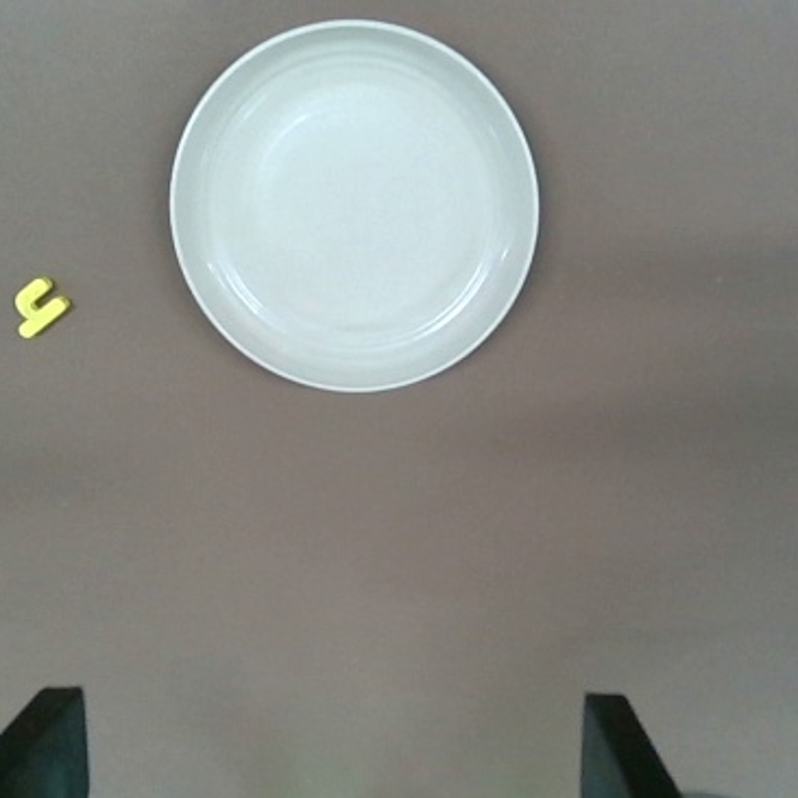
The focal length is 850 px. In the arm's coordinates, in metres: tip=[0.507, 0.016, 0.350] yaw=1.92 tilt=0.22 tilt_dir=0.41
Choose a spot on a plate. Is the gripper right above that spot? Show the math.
Plate: at (356, 184)
Spot straight below the gripper: (364, 307)
Error right in the image ≈ -0.003 m
Error up in the image ≈ 0.070 m
Image right, in the arm's axes = (cos(yaw), sin(yaw)) = (cos(1.92), sin(1.92)) = (-0.342, 0.940)
Image up, in the arm's axes = (-sin(yaw), cos(yaw)) = (-0.940, -0.342)
Move = error right × image right + error up × image up = -0.003 × (-0.342, 0.940) + 0.070 × (-0.940, -0.342) = (-0.065, -0.027) m
Target = tip + move = (0.507, 0.016) + (-0.065, -0.027) = (0.442, -0.011) m
Distance to move = √((-0.065)² + (-0.027)²) = 0.070 m
Lined up (within 0.02 m)? 0.070 ≥ 0.02, so no
